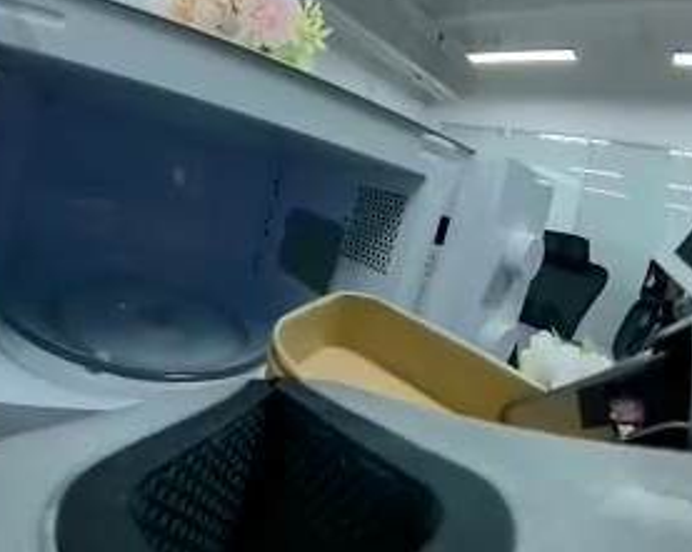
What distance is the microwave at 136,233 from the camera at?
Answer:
15.2 in.
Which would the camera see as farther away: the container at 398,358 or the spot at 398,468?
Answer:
The container at 398,358.
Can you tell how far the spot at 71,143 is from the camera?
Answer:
12.3 in.
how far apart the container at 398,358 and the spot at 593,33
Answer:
215.4 in.
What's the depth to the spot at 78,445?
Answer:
2.6 in.
